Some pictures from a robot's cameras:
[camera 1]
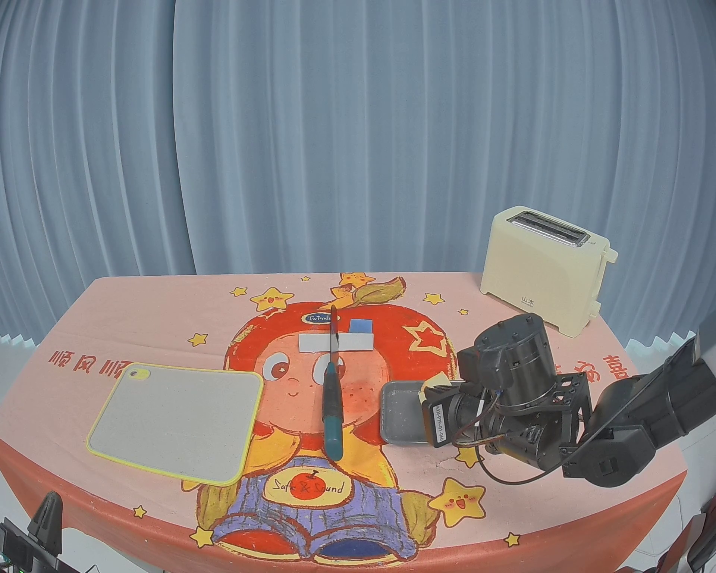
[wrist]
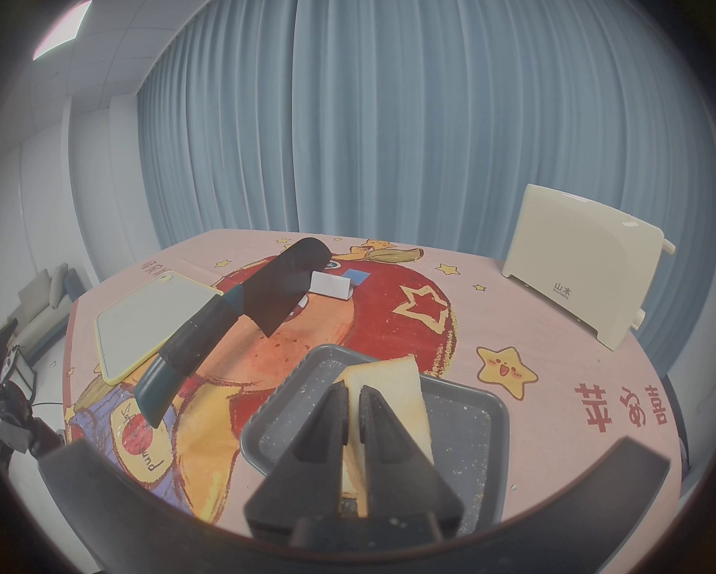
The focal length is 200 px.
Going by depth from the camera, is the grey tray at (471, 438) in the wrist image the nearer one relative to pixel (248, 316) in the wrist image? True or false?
true
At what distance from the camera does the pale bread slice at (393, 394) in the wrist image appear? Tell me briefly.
Roughly 9 cm from the viewpoint.
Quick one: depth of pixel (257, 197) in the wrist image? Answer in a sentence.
The depth is 112 cm.
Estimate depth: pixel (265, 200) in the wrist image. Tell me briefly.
Looks like 108 cm.
